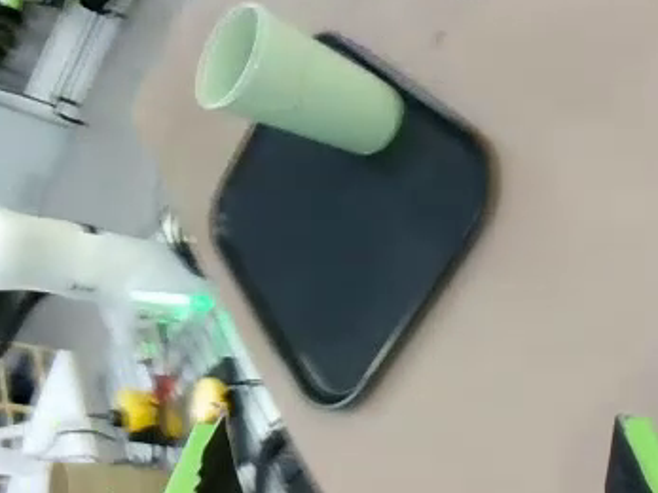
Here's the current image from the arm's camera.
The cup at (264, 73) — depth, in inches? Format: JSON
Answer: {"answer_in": 18.9}
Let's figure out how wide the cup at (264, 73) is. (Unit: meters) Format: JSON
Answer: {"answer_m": 0.075}
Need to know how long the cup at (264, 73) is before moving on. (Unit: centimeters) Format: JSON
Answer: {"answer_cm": 17.4}
